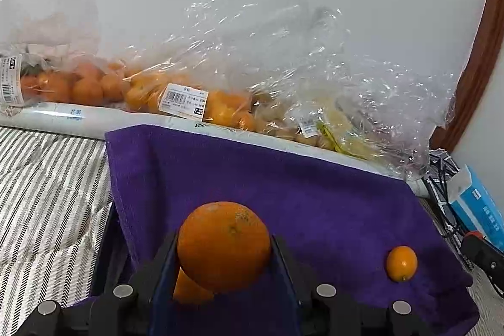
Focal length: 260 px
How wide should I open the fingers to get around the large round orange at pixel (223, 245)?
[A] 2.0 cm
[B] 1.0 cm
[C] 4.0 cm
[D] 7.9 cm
[C] 4.0 cm
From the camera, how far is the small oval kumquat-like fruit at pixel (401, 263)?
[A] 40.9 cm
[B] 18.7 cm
[B] 18.7 cm
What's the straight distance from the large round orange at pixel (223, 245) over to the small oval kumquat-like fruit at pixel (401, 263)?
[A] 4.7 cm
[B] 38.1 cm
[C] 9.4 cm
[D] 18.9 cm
[D] 18.9 cm
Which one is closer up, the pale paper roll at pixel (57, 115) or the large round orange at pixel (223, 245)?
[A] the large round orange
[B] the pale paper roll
[A] the large round orange
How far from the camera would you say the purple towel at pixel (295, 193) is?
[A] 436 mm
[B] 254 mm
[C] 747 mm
[B] 254 mm
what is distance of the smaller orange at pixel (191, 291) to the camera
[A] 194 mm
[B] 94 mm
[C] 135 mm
[C] 135 mm
